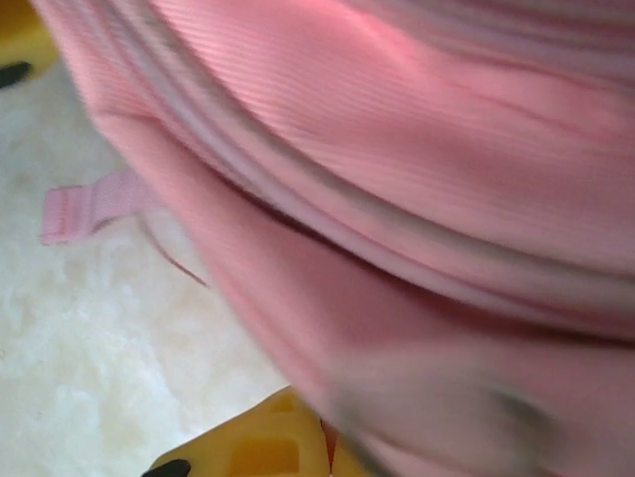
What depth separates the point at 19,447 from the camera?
0.572 feet

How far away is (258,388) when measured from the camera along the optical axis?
0.145m

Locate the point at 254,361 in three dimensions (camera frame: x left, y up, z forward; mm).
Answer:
(21, -41, 148)

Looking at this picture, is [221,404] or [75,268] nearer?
[221,404]

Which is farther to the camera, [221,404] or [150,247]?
[150,247]

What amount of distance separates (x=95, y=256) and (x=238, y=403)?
9.3 centimetres

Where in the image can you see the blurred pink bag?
[421,140]

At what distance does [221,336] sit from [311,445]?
3.71 inches

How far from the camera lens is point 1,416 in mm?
182

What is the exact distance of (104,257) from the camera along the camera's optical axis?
18.7cm

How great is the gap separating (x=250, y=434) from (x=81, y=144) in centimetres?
19.2

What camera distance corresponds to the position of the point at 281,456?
70 millimetres

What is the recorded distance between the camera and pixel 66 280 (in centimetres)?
19.1

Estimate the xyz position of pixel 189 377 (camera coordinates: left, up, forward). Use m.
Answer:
(0.045, -0.049, 0.156)

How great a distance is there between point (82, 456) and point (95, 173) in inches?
4.67

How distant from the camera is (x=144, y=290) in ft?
0.571

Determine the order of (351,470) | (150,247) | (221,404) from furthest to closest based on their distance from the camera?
(150,247) > (221,404) > (351,470)

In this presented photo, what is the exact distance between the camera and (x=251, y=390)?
0.146 m
